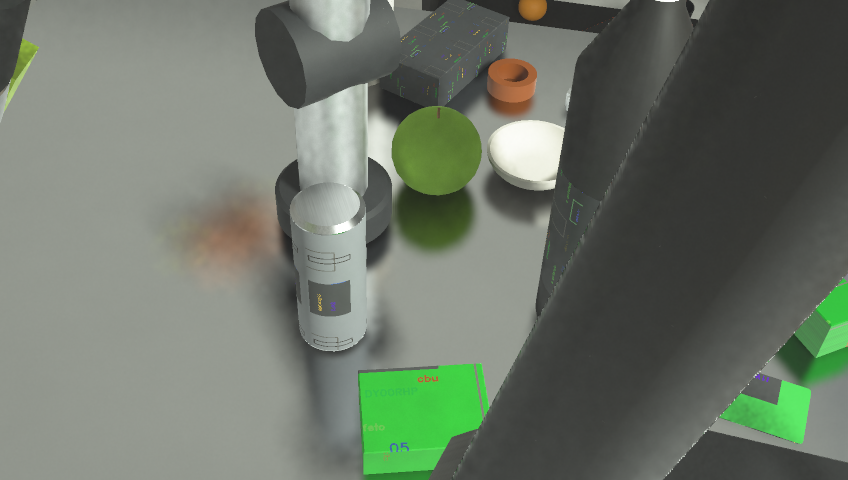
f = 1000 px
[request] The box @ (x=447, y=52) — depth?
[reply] I'd estimate 39.2 in.
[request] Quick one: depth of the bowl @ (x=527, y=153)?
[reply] 37.3 in.
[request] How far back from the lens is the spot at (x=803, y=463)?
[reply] About 27.9 in from the camera.
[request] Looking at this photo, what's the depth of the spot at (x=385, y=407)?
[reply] Close to 27.8 in.
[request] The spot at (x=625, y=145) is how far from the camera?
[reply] I'd say 25.2 in.
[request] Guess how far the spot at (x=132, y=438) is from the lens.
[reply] Around 28.1 in.
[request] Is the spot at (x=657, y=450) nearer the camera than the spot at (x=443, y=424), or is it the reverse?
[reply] The spot at (x=657, y=450) is nearer the lens.
